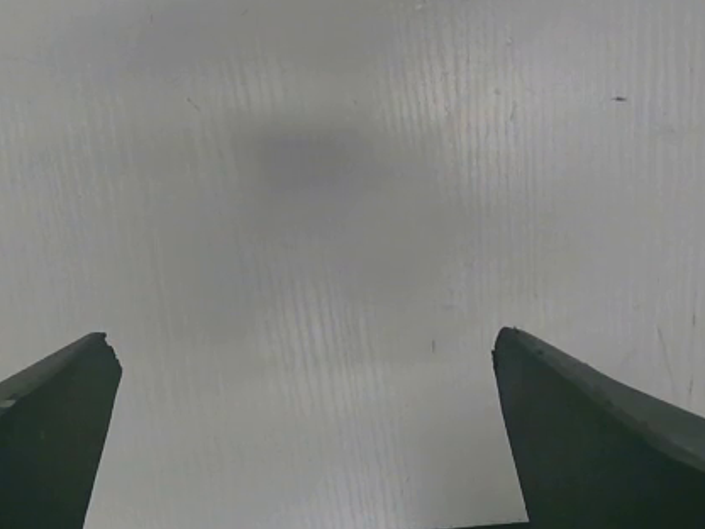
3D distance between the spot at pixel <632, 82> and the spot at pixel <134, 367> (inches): 9.1
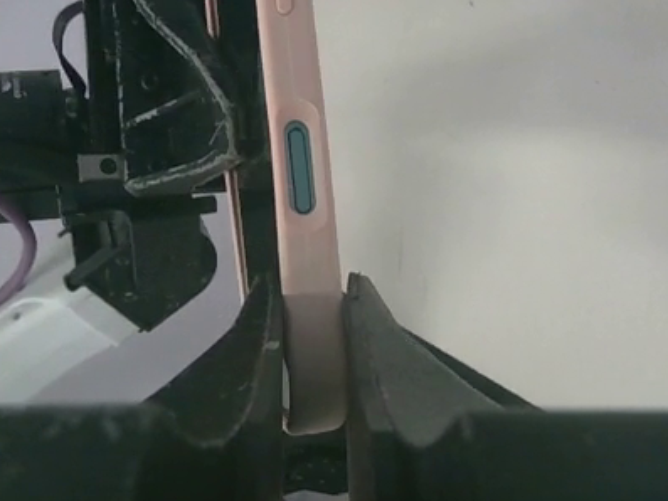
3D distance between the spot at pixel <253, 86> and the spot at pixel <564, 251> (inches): 11.1
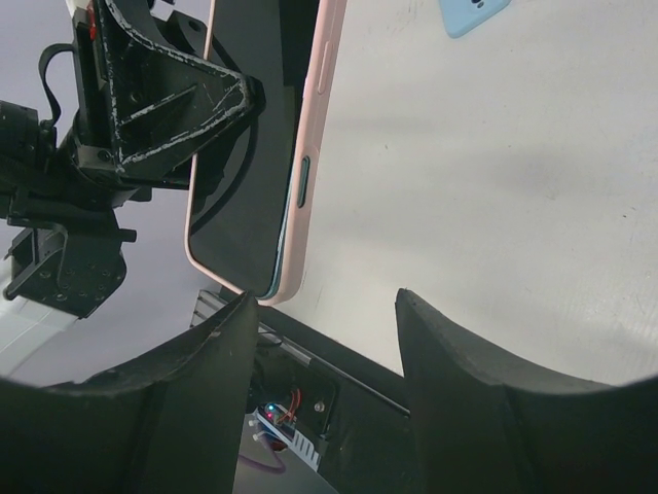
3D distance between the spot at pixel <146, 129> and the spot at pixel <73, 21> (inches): 3.1
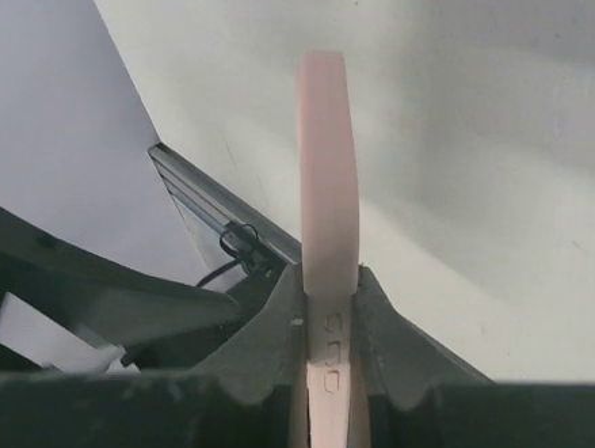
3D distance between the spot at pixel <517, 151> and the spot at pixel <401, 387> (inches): 5.7
